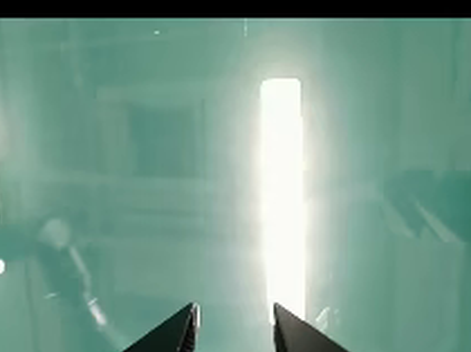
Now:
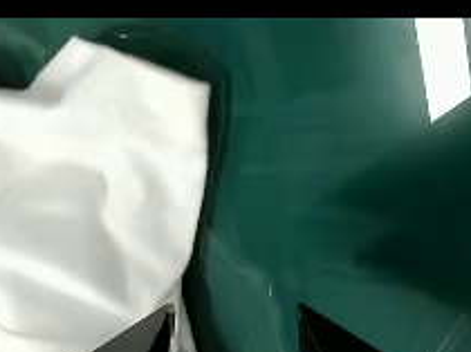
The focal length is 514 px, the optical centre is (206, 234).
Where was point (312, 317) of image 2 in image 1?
on the gripper
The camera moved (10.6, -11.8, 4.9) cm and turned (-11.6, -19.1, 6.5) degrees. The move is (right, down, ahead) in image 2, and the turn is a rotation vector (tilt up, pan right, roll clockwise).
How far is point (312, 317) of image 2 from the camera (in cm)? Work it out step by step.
Match in image 1: it moves with the camera, so can't triangulate
Estimated depth: about 17.7 cm
